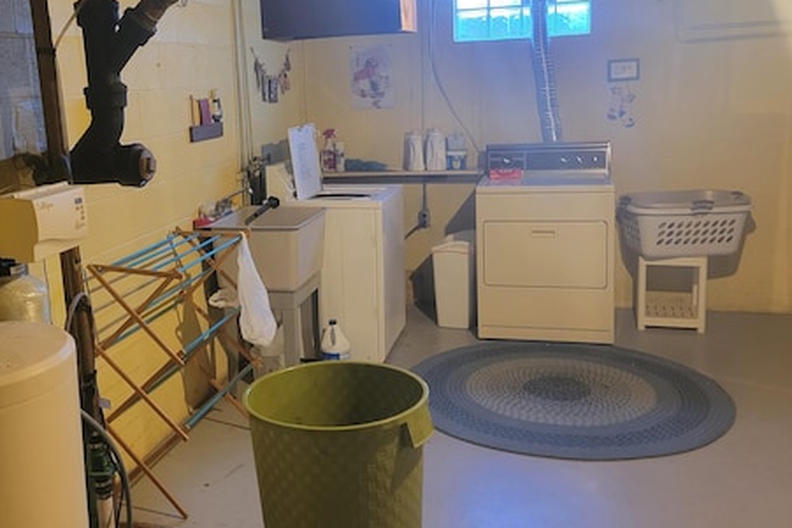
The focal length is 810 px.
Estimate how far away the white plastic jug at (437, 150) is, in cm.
501.2
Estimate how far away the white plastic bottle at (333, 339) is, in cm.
387.7
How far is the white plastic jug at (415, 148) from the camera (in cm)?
504.7
